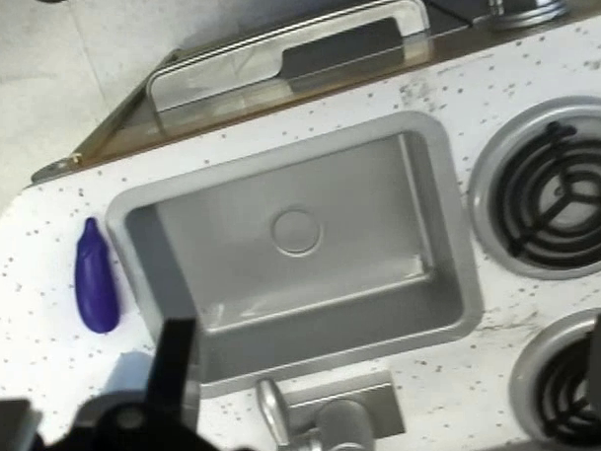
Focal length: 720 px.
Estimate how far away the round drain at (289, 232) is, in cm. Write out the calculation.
Real size ~ 4.1 cm
Edges: (271, 232), (322, 232)
Apparent size = 322 - 271 = 51 px
Distance from the camera = focal length * real size / apparent size = 720 * 4.1 / 51 = 57.9 cm
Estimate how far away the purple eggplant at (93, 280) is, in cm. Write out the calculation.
Real size ~ 7.9 cm
Edges: (84, 225), (102, 332)
Apparent size = sqrt((102 - 84)**2 + (332 - 225)**2) = 109 px
Distance from the camera = focal length * real size / apparent size = 720 * 7.9 / 109 = 52.2 cm
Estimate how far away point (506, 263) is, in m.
0.518
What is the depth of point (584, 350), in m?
0.545
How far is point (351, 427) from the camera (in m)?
0.558
